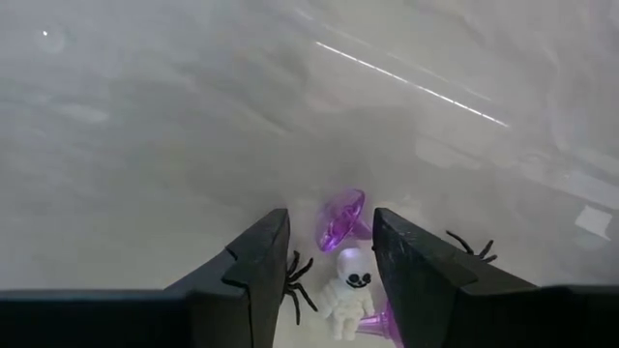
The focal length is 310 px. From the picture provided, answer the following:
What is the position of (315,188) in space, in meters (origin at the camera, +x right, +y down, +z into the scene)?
(0.002, 0.005, 0.098)

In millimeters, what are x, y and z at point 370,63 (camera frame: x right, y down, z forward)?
(18, -32, 91)

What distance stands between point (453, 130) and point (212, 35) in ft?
0.257

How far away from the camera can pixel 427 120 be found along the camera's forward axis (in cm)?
10.0

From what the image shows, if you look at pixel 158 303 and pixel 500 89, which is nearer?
pixel 158 303

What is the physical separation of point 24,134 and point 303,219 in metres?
0.077

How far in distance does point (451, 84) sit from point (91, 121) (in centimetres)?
10.3

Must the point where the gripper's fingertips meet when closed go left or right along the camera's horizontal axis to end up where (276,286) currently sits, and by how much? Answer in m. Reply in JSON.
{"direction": "left", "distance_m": 0.019}

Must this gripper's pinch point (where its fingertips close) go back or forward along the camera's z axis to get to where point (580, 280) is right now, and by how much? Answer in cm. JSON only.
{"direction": "forward", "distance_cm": 2.7}

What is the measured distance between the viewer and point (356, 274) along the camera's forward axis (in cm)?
10.1

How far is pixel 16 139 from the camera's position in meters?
0.078

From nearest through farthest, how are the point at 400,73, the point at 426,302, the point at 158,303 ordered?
the point at 158,303 < the point at 426,302 < the point at 400,73

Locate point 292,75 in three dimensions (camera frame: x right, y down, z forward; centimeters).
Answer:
(-0.4, -2.7, 8.7)

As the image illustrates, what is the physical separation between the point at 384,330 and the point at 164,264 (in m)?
0.082

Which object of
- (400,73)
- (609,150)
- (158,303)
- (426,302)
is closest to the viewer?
(158,303)

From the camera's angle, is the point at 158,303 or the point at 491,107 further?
the point at 491,107

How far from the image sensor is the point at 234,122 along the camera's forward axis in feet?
0.288

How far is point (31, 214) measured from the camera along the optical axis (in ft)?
0.276

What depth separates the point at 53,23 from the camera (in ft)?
0.240

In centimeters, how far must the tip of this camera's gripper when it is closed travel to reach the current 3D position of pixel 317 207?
1.5

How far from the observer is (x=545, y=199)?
0.119 meters

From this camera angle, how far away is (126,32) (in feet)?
0.251

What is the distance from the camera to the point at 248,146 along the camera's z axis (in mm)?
91

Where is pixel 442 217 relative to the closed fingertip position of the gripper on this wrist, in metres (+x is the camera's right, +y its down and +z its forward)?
(0.037, -0.003, 0.002)

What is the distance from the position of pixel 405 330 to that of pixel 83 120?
100 millimetres

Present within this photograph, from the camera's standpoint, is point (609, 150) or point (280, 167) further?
point (609, 150)

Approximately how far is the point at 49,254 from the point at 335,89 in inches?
3.69
